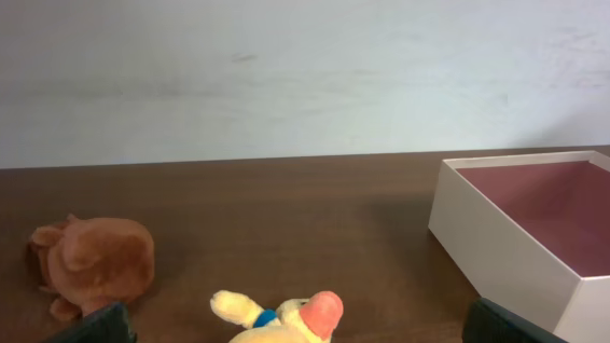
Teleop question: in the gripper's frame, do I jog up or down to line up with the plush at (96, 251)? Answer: Down.
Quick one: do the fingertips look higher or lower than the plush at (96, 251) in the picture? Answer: Lower.
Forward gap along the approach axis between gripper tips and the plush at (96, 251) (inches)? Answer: Around 6.6 in.
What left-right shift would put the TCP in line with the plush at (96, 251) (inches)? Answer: Left: 6.7 in.
